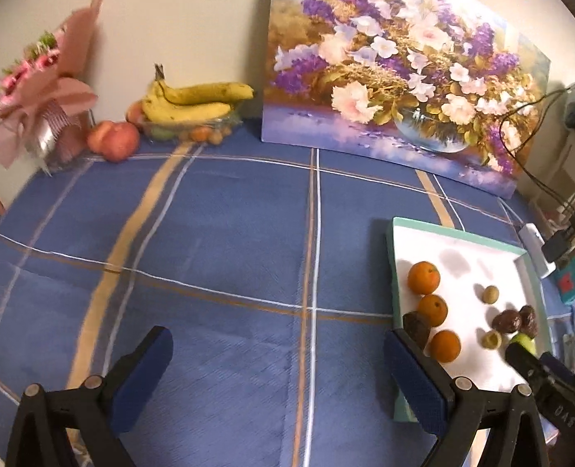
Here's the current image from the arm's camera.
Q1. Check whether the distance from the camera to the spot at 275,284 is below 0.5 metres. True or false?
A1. True

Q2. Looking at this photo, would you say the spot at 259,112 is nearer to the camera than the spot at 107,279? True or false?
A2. False

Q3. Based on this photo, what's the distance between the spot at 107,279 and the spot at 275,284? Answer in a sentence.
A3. A string stretched from the spot at 107,279 to the spot at 275,284 would measure 0.20 metres.

